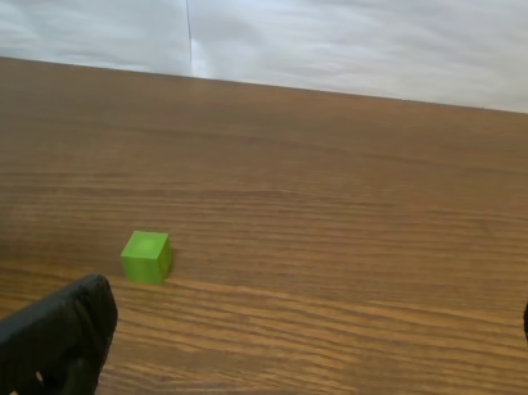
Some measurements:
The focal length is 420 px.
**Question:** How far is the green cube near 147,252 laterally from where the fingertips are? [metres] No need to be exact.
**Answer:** Roughly 0.13 m to the left for the green cube near 147,252.

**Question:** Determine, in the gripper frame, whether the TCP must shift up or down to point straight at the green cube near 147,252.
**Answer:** To aim directly at the green cube near 147,252, the end effector must shift, in its own frame, down.

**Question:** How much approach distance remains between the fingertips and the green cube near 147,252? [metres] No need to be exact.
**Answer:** Estimated 0.16 m.

